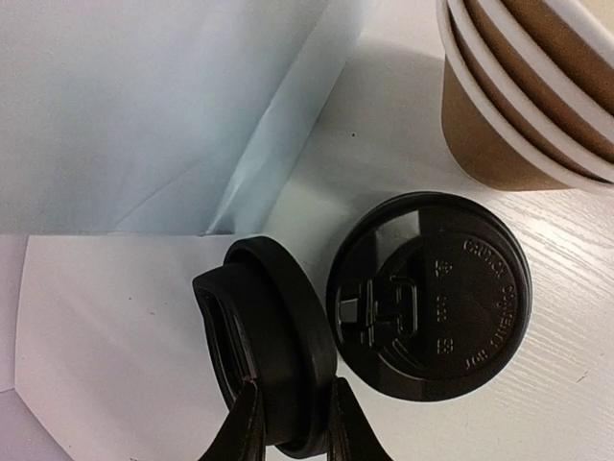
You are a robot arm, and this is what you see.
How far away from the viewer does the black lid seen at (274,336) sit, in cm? 9 centimetres.
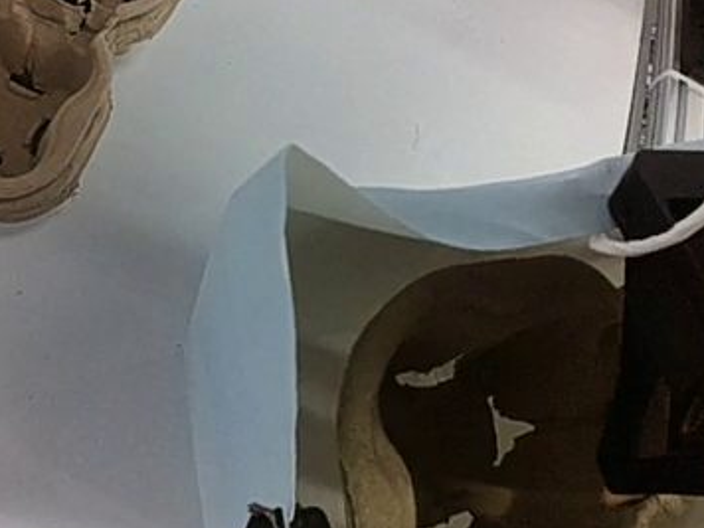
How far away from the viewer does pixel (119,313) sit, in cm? 34 centimetres.
